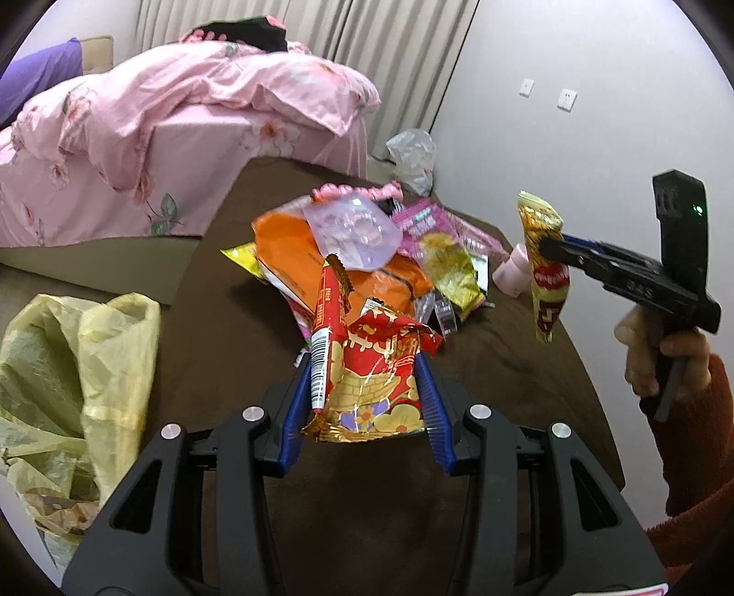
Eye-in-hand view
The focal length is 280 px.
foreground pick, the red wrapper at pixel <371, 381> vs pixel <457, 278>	the red wrapper at pixel <371, 381>
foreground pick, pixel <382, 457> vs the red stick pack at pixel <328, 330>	the red stick pack at pixel <328, 330>
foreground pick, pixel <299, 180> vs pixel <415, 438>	pixel <415, 438>
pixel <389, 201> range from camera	40 cm
